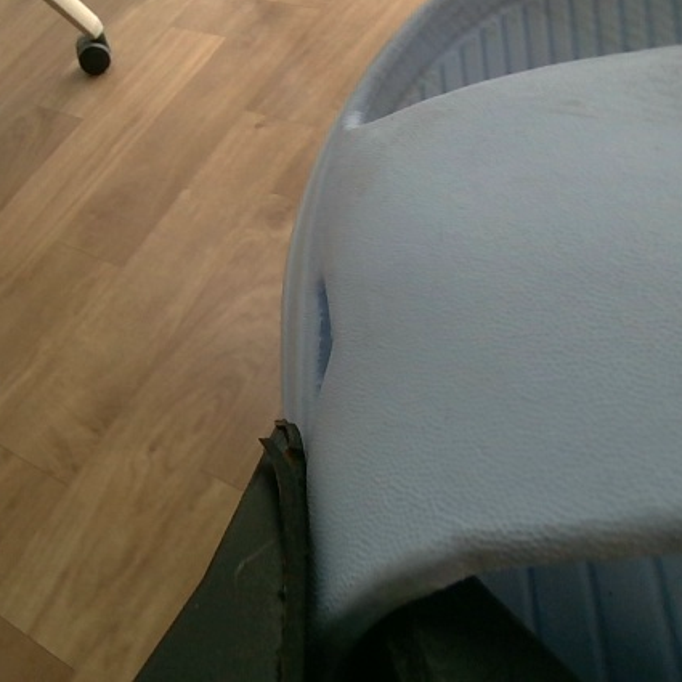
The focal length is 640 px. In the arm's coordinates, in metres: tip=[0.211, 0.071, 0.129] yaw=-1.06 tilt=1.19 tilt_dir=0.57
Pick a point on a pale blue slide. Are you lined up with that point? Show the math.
Pale blue slide: pixel (541, 312)
Where the gripper would land if lowered vertically: (306, 439)
Gap right in the picture ~ 0.026 m
Gap up in the picture ~ -0.005 m, after correcting for the viewing angle (in raw pixels, the point is above the landing spot)
Picture right, in the arm's axes = (cos(yaw), sin(yaw)) = (cos(-1.06), sin(-1.06)) = (0.489, -0.872)
Picture up, in the arm's axes = (-sin(yaw), cos(yaw)) = (0.872, 0.489)
Move = gap right * picture right + gap up * picture up = 0.026 * (0.489, -0.872) + (-0.005) * (0.872, 0.489) = (0.008, -0.025) m
Goal = tip + move = (0.211, 0.071) + (0.008, -0.025) = (0.219, 0.046) m
Distance to move = sqrt(0.008**2 + (-0.025)**2) = 0.026 m
Lined up (within 0.02 m)? 0.026 >= 0.02, so no
